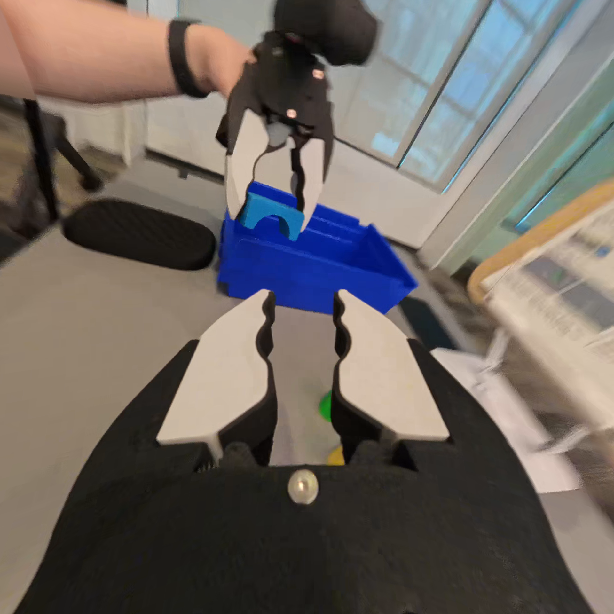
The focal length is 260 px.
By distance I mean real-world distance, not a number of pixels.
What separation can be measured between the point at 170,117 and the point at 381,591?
3.055m

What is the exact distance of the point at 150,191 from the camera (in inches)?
19.35

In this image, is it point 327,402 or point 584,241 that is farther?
point 584,241

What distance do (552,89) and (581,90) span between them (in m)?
0.273

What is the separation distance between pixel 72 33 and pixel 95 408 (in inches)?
14.32

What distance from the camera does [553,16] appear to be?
223.6 cm

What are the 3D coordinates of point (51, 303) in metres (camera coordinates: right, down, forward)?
(-0.257, -0.003, 0.259)

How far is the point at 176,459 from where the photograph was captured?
5.8 centimetres

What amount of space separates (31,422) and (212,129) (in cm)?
285.0

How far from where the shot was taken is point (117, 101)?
0.309m

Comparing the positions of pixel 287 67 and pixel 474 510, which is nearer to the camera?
pixel 474 510

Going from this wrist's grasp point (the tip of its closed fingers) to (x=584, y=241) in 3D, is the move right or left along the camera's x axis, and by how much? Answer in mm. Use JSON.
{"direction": "right", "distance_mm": 363}

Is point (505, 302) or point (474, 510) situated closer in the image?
point (474, 510)

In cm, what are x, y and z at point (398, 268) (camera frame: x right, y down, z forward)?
(16.0, -6.7, 44.7)

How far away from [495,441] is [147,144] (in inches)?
124.29

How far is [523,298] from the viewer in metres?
0.356

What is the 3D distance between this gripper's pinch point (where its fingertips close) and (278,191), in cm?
38.2

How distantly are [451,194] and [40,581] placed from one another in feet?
12.535

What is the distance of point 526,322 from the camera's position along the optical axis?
34.0 cm

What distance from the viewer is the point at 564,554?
0.291 meters

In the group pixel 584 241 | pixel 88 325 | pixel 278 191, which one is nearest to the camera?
pixel 88 325

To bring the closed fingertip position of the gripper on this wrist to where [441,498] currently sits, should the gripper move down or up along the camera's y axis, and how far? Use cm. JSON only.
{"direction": "down", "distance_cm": 4.3}

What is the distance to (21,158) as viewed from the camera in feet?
5.165

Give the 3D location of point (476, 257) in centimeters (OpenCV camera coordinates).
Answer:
(248.7, -72.2, 379.0)

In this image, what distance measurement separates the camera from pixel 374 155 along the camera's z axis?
276.9 cm

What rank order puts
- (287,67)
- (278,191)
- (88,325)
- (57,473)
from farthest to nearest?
(278,191), (88,325), (287,67), (57,473)

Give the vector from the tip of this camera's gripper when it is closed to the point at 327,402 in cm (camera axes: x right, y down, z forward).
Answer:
(2.4, 11.1, 13.6)
